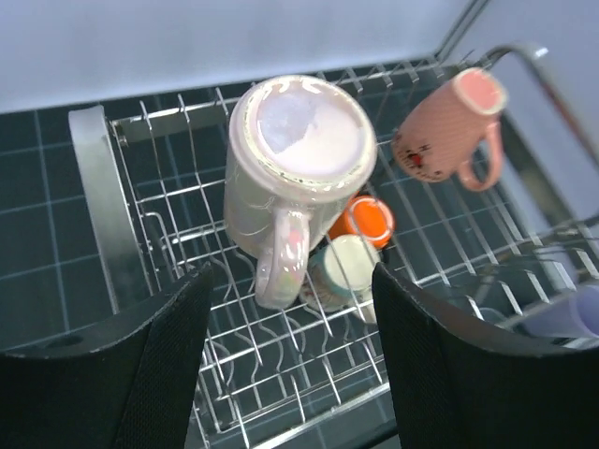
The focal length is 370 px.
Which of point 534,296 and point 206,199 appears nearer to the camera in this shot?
point 206,199

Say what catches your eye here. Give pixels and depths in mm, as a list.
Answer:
- salmon-pink mug (448, 131): 300 mm
- beige-pink mug (299, 159): 194 mm
- cream mug (348, 271): 465 mm

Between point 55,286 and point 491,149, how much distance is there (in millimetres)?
614

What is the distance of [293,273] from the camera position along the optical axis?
19.9 centimetres

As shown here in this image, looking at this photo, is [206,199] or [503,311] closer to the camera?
[206,199]

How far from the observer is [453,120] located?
29.3 cm

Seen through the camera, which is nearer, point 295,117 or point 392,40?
point 295,117

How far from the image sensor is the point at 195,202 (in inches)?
25.79

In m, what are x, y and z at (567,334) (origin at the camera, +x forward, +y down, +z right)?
(0.622, 0.185, 0.458)

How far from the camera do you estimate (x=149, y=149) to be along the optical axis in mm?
675

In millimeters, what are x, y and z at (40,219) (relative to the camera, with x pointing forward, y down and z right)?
(591, -12, -422)

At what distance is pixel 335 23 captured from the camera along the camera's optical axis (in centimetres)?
74.7

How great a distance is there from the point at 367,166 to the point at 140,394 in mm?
161

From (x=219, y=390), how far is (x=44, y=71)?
0.60 m

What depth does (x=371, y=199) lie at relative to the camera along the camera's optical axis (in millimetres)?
580

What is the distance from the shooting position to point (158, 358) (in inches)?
3.45

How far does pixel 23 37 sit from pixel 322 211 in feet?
2.03

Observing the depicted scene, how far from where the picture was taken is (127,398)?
0.07 m
